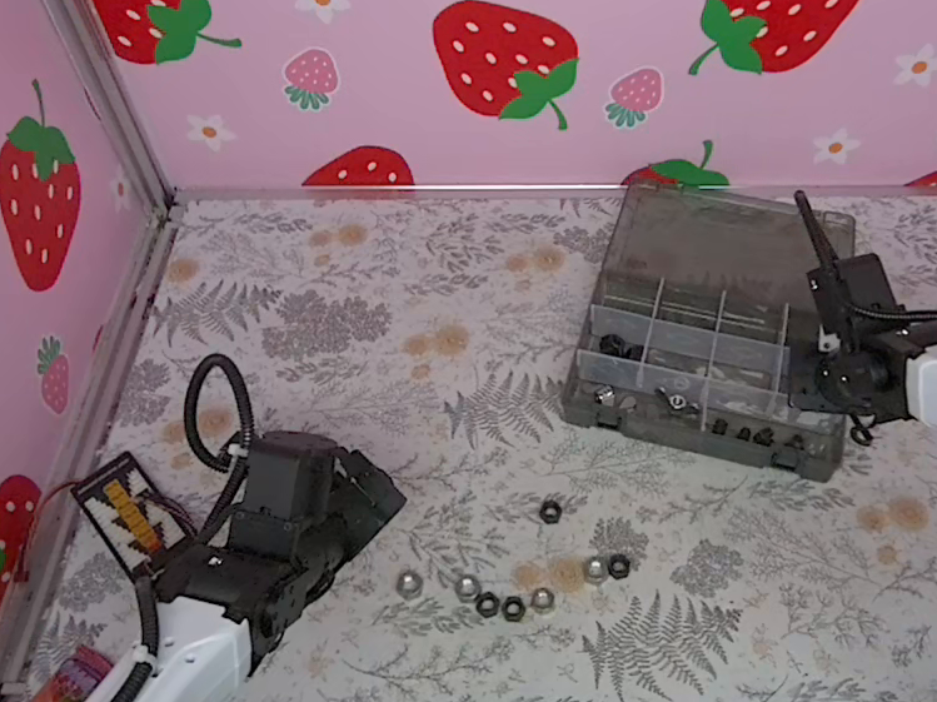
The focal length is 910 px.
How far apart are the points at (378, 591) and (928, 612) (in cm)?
53.6
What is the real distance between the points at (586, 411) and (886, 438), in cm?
33.0
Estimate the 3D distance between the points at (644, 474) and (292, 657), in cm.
39.1
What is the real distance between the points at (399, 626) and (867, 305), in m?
0.52
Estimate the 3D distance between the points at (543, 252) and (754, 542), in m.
0.45
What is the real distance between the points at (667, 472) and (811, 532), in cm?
15.7
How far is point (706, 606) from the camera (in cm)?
88.4
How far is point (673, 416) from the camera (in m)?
1.01
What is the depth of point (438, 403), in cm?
103.1
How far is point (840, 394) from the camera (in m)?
0.81
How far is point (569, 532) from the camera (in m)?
0.93
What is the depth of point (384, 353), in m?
1.07
